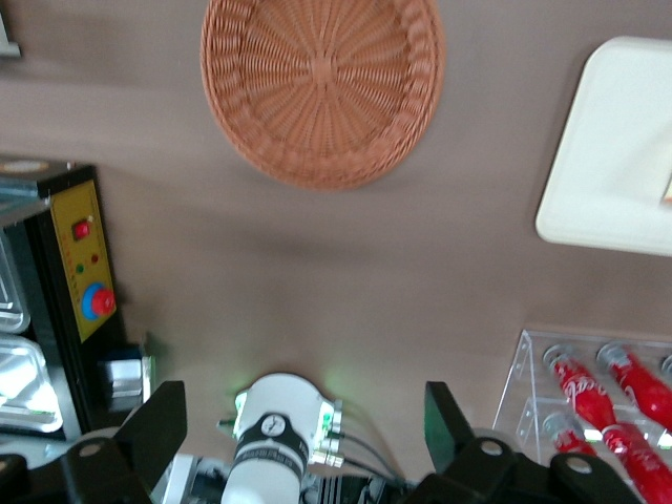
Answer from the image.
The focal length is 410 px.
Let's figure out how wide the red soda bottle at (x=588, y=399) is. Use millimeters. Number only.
47
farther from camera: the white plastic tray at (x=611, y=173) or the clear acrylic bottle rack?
clear acrylic bottle rack
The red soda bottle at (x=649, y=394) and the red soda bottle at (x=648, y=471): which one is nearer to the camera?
red soda bottle at (x=648, y=471)
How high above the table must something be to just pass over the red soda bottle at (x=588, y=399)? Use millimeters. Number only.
156
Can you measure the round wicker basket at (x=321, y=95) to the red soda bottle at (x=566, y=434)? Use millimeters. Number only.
616
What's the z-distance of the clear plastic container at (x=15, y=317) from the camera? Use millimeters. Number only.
611
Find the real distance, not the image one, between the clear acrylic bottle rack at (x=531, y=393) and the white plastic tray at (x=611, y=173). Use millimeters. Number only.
396
